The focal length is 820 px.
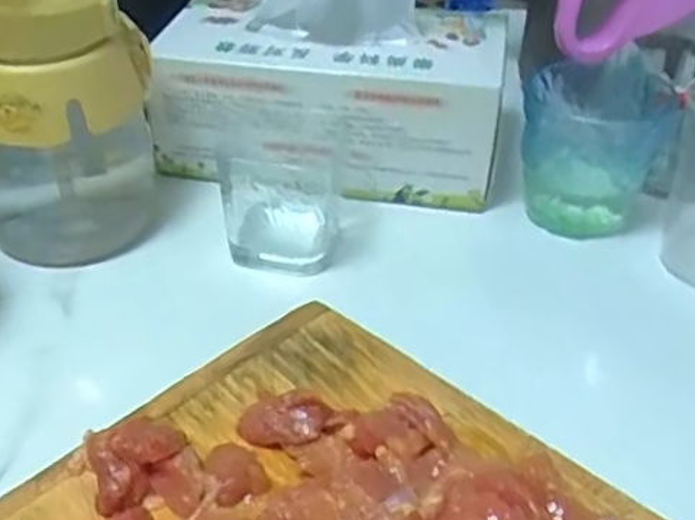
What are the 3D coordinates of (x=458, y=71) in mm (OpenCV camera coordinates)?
(69, -118, 523)

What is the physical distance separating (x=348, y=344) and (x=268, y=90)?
196 mm

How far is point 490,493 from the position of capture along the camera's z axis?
307 millimetres

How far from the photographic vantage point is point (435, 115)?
0.521 metres

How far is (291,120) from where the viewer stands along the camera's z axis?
530mm

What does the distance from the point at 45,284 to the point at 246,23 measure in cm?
22.6

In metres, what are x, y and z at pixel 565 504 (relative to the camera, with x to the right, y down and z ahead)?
(0.080, 0.090, 0.305)

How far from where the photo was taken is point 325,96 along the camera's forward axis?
1.705 feet

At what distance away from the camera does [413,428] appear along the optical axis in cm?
34.7

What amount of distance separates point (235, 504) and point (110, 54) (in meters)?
0.262

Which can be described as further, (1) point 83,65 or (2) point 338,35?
(2) point 338,35

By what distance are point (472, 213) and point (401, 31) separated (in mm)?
131

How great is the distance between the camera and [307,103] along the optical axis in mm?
525

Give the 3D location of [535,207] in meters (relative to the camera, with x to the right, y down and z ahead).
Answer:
(0.121, -0.034, 0.542)

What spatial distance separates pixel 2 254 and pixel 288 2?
0.818 ft

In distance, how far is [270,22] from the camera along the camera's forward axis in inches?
21.98

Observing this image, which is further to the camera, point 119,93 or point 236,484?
point 119,93

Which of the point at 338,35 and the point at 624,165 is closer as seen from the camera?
the point at 624,165

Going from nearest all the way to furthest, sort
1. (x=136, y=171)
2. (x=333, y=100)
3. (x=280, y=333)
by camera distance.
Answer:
(x=280, y=333) → (x=333, y=100) → (x=136, y=171)

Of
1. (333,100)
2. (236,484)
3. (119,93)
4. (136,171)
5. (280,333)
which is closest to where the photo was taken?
(236,484)

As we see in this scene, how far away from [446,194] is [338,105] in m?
0.096

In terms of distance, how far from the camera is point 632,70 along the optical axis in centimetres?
53.7

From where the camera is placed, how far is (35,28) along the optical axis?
0.413 metres
